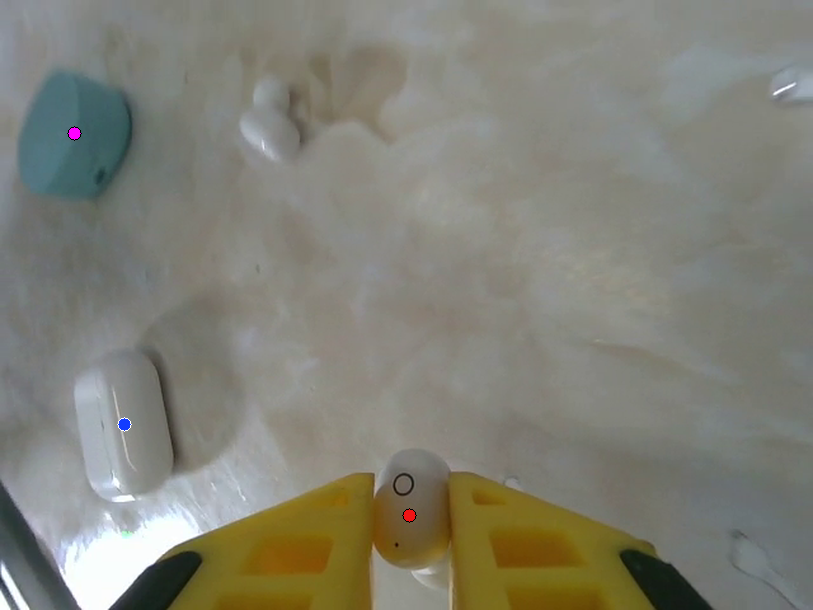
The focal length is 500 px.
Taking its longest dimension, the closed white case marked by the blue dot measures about 0.058m.
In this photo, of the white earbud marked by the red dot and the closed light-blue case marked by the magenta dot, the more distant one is the closed light-blue case.
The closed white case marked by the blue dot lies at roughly 0.193m from the camera.
